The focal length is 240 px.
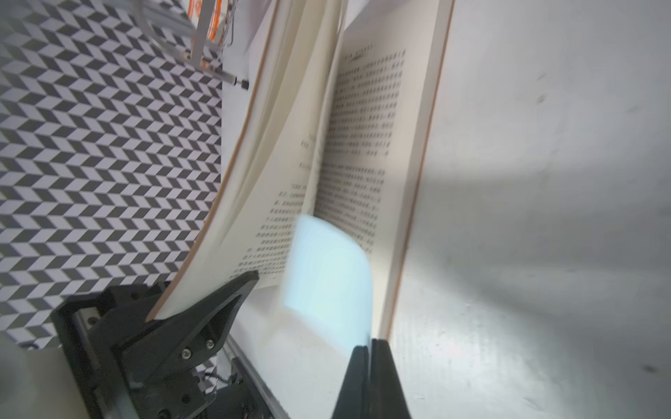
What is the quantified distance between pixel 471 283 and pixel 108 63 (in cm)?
78.9

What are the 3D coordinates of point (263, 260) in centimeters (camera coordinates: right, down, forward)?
(-6.0, 3.3, 18.2)

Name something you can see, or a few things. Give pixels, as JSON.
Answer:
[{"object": "sticky note", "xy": [326, 276]}]

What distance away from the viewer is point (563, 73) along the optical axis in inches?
3.73

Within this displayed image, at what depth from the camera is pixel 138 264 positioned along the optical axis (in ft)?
1.813

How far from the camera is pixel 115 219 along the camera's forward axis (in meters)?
0.526

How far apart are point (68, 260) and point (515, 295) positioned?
0.745 meters

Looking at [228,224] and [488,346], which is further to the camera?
[228,224]

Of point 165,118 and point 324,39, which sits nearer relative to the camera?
point 324,39

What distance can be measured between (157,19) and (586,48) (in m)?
0.817

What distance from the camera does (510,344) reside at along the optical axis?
104 mm

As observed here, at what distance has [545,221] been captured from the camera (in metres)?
0.097

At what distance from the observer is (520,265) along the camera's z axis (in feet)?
0.336

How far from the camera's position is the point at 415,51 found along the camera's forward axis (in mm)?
148

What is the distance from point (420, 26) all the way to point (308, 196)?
0.127 m

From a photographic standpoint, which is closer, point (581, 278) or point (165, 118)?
point (581, 278)

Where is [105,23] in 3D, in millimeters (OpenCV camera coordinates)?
(-522, -394, 518)

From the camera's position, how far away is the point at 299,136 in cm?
14.5
